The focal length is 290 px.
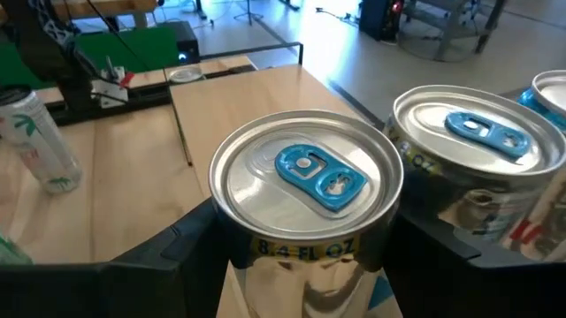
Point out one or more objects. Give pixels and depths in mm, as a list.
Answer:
- held can (304, 191): 75 mm

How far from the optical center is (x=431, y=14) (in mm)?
3188

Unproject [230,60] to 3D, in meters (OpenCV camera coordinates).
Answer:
(-0.140, -0.264, 0.780)

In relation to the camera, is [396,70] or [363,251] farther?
[396,70]

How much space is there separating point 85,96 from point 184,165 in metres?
0.26

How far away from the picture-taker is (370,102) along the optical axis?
7.383ft

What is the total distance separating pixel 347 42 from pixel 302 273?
11.379 feet

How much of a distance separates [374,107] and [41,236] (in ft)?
7.03

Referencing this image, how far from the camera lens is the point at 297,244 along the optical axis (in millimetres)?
64

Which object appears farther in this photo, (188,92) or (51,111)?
(51,111)

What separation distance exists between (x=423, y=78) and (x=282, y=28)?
1.77 meters

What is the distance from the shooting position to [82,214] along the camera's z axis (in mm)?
403

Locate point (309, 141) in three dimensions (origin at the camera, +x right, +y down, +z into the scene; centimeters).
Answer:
(0.9, -0.5, 9.1)

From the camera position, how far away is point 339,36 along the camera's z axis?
3340 millimetres

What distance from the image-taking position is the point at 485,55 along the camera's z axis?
2.97m

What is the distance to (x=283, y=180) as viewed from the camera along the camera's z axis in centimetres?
7.9

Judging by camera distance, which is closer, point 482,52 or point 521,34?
point 482,52

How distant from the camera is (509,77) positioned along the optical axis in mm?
2595
